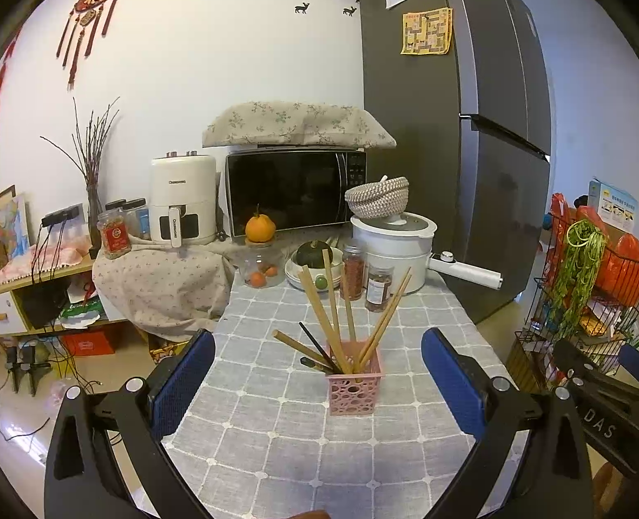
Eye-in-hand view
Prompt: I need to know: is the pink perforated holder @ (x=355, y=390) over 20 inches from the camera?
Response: No.

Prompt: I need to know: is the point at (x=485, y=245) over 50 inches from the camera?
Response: No.

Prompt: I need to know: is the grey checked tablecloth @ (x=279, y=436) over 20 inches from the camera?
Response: No.

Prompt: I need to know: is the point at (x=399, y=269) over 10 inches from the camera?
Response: Yes.

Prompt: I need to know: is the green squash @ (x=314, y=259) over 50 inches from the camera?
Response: No.

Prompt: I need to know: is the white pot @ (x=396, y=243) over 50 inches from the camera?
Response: No.

